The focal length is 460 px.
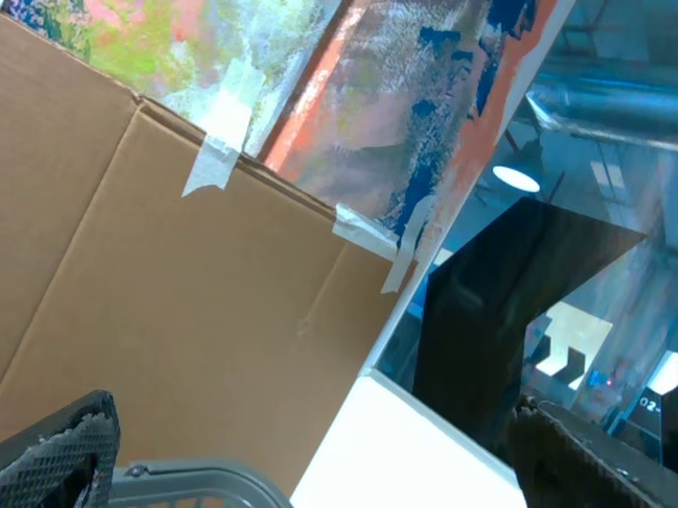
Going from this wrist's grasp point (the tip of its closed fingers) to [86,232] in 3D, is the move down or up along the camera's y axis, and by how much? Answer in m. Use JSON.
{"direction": "up", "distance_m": 0.056}

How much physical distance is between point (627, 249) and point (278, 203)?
53.6cm

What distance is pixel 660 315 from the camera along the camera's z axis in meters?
0.675

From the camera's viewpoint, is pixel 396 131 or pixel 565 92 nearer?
pixel 396 131

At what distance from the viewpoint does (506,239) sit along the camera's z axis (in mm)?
838

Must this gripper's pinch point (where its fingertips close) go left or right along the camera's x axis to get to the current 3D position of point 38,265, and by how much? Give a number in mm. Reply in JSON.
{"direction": "left", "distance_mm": 283}

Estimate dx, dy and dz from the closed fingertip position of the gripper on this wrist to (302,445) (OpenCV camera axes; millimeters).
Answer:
(-62, 327, 764)

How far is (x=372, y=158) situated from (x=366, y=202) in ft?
0.227

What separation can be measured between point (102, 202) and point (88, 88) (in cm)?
10.9

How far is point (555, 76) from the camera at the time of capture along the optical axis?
878 millimetres

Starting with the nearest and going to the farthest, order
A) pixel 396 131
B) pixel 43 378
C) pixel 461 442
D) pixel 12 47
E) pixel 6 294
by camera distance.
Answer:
1. pixel 12 47
2. pixel 6 294
3. pixel 43 378
4. pixel 396 131
5. pixel 461 442

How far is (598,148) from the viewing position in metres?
0.794

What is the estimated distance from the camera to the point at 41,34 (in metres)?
0.363

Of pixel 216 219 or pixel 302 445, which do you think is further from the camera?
pixel 302 445

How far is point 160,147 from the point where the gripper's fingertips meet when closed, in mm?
436

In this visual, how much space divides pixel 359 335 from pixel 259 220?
1.155ft

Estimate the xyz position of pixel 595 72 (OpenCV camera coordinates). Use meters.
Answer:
(0.454, -0.323, 0.838)

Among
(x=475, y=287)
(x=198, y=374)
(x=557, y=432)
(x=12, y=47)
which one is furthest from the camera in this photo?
(x=475, y=287)

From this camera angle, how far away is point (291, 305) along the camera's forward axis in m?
0.695

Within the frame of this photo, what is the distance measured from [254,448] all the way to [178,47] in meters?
0.622

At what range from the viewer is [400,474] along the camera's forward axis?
830mm

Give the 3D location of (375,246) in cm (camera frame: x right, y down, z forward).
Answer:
(5.9, -1.3, 77.9)

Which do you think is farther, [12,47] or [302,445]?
[302,445]

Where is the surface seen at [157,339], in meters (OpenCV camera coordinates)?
(-0.223, 0.105, 0.548)

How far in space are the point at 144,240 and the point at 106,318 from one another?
0.097 meters

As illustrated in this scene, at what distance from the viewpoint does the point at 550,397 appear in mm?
730

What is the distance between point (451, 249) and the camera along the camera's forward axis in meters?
0.894
